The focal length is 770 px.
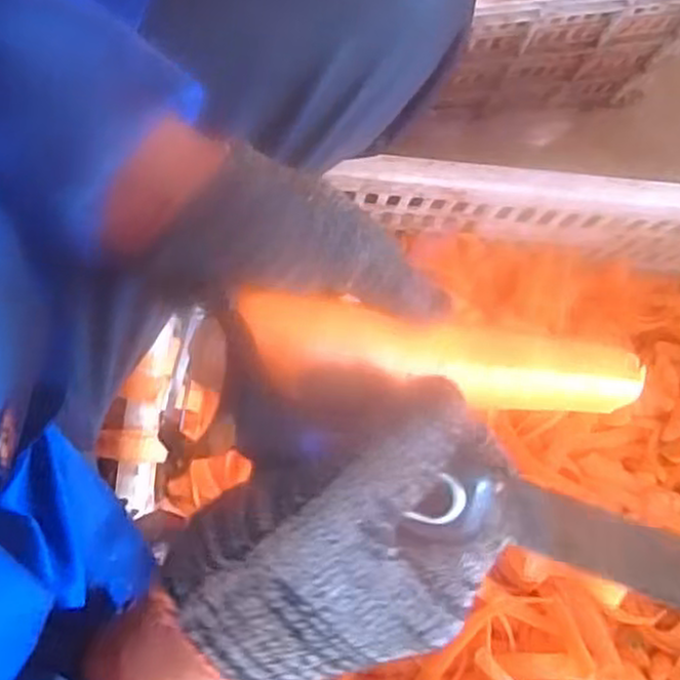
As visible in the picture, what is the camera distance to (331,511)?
0.769 ft

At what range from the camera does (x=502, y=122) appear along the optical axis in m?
0.87

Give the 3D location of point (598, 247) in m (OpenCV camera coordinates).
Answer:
(0.228, -0.086, 0.684)

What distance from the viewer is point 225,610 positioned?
9.69 inches

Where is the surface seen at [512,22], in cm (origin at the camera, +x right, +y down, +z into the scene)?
(15.3, -28.7, 66.5)

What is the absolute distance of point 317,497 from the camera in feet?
0.77

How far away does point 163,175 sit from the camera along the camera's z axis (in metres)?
0.30

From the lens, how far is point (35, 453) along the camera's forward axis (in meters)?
0.35

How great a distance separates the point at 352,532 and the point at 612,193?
0.42 metres

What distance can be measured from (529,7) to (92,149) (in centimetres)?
48.3

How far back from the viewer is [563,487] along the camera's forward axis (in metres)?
0.65

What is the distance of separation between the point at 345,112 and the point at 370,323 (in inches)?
5.72

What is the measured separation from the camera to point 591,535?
0.816ft

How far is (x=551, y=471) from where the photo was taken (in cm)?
64.8

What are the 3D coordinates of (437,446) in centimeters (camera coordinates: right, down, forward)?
(2.8, 3.0, 23.3)
